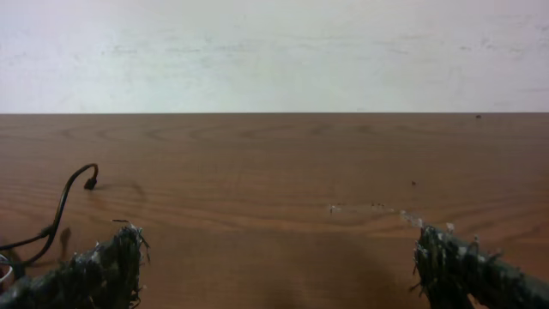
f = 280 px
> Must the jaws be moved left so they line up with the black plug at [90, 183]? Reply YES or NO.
YES
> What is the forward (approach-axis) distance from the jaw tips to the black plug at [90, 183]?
Something like 28.3 centimeters.
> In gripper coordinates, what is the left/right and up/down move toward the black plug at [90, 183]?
You'd move 27.3 centimeters left and 14.1 centimeters down.
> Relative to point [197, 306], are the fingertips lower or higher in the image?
The fingertips are higher in the image.
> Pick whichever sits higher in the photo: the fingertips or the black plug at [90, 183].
In the photo, the black plug at [90, 183] appears higher than the fingertips.
